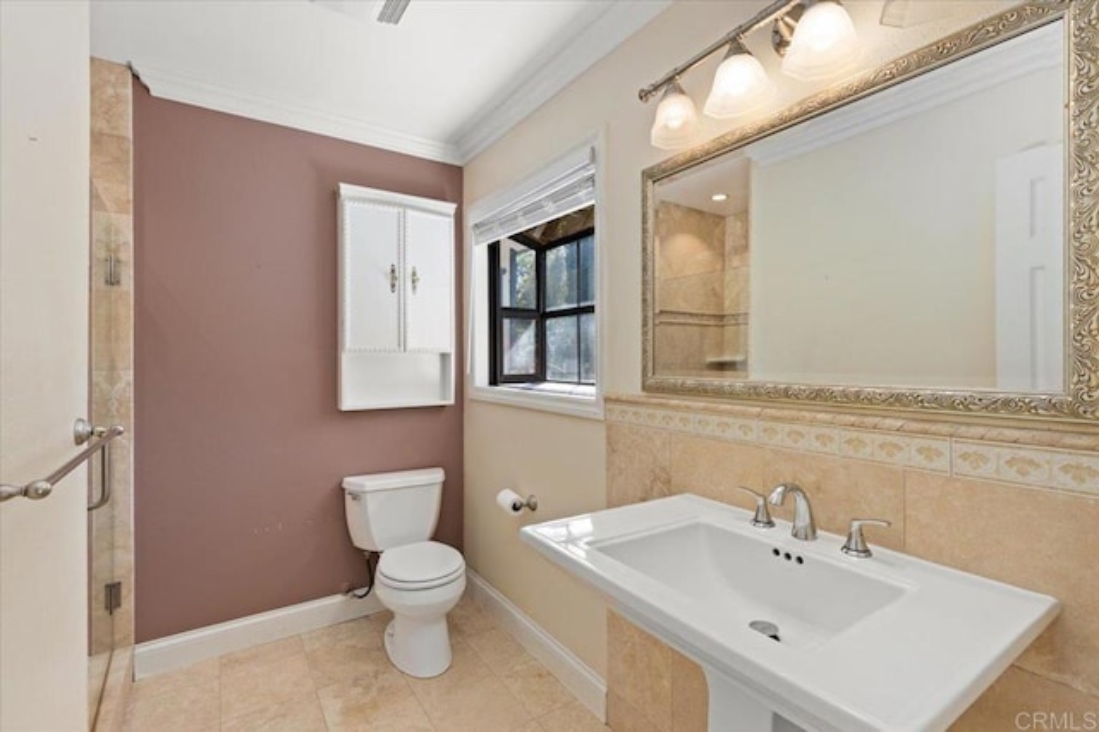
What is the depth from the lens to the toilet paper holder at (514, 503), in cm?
215.2
